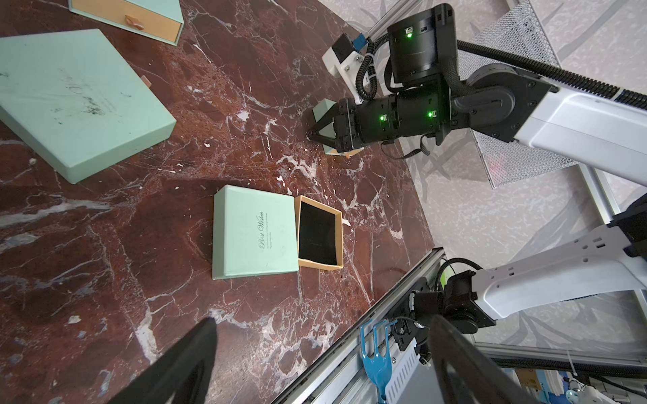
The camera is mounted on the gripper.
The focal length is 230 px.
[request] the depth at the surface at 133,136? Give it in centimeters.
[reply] 19.7cm
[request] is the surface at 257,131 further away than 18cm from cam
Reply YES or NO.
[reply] YES
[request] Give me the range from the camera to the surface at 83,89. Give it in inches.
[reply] 7.2in
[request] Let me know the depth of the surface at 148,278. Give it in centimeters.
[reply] 20.5cm
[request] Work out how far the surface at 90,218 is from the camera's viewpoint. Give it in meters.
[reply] 0.190m
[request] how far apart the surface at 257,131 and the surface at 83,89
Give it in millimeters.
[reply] 187mm
